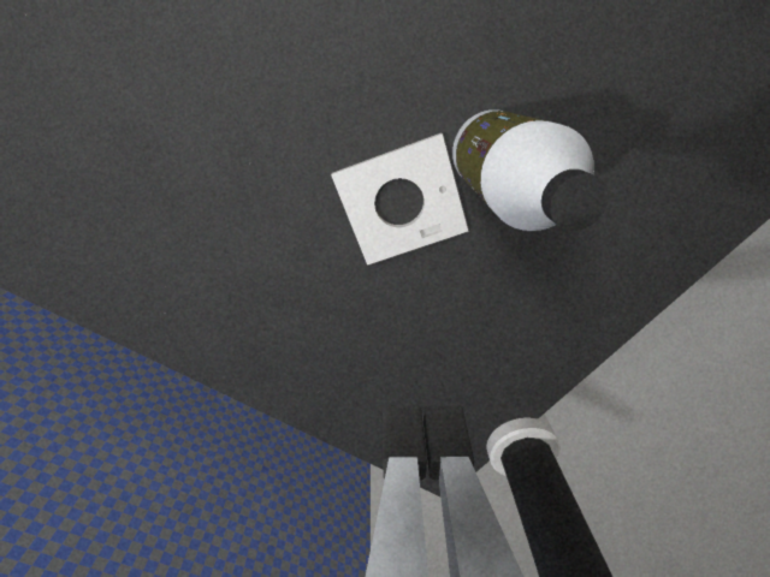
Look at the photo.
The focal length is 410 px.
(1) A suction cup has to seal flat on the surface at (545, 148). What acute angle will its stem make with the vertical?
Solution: 60 deg
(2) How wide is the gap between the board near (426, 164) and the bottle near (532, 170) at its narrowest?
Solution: 0.4 cm
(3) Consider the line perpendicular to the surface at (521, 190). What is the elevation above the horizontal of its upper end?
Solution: 30 deg
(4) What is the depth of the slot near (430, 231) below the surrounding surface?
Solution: 0.6 cm
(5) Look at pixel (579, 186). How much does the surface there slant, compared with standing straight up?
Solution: 90 deg
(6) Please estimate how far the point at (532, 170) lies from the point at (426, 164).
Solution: 14.9 cm
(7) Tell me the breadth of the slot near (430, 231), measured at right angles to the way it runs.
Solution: 0.9 cm
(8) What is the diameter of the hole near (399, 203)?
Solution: 4.7 cm
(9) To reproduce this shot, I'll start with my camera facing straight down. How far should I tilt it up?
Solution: 27 deg
